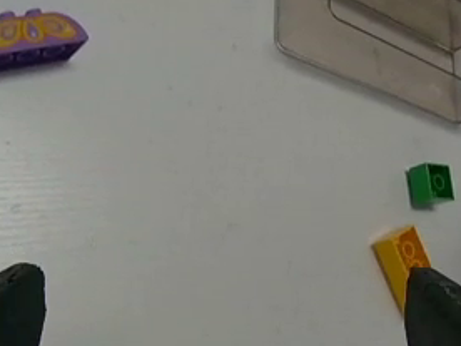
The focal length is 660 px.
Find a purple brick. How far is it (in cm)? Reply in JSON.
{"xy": [24, 42], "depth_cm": 35.2}
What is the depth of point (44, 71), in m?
0.390
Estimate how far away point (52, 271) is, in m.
0.367
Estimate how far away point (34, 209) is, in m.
0.369
